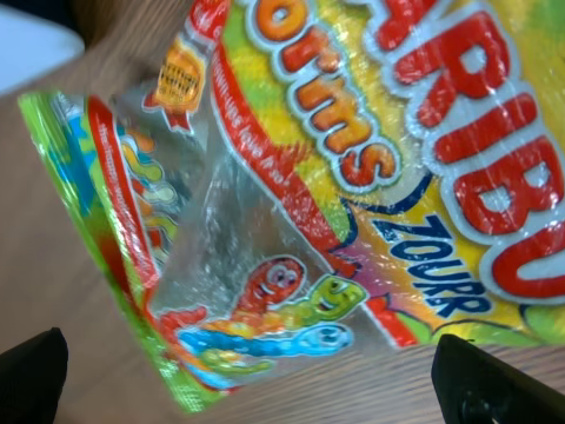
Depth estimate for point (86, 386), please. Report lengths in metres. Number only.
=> 0.249
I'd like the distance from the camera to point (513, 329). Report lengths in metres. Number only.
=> 0.105
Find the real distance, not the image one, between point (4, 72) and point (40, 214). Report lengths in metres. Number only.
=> 0.092
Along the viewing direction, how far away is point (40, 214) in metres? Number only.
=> 0.212
